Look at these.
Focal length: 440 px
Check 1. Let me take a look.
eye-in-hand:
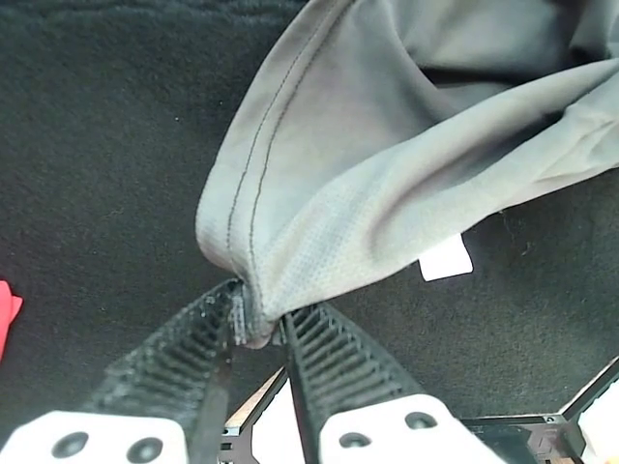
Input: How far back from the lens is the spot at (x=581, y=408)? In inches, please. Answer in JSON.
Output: {"result_in": 9.9}
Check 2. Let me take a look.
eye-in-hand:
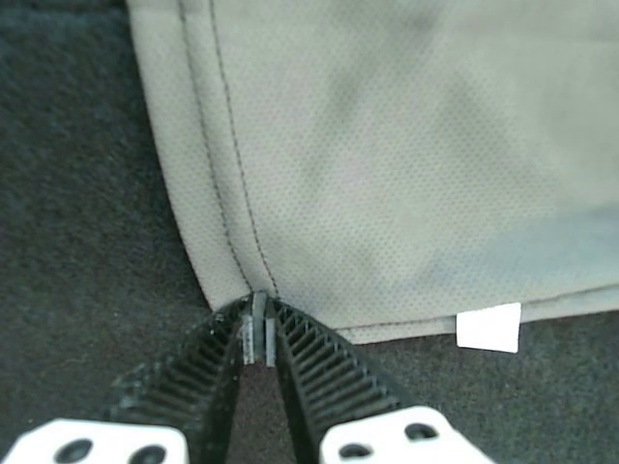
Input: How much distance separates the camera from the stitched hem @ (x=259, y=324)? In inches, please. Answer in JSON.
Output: {"result_in": 5.5}
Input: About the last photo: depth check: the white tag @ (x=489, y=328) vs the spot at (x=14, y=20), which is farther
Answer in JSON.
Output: {"result": "white tag @ (x=489, y=328)"}
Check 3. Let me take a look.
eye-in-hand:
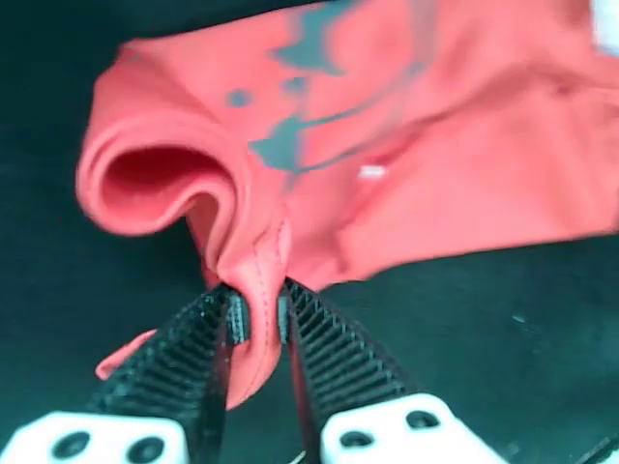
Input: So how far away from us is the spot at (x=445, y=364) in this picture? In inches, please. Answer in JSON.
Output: {"result_in": 9.7}
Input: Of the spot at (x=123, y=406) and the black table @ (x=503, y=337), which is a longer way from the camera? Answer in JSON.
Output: {"result": "black table @ (x=503, y=337)"}
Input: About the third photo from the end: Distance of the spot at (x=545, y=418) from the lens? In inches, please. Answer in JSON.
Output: {"result_in": 9.9}
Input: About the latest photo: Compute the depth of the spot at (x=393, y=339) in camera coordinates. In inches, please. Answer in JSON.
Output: {"result_in": 9.5}
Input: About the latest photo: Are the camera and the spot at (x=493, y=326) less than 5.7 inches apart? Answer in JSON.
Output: {"result": false}
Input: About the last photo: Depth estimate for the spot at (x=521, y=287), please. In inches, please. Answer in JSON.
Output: {"result_in": 9.2}
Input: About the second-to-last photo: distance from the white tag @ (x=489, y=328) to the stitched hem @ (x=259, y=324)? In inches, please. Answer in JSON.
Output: {"result_in": 3.4}
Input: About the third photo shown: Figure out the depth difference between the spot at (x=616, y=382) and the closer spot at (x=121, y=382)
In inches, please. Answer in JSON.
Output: {"result_in": 6.4}
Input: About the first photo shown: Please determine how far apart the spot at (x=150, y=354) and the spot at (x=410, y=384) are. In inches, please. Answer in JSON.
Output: {"result_in": 2.1}
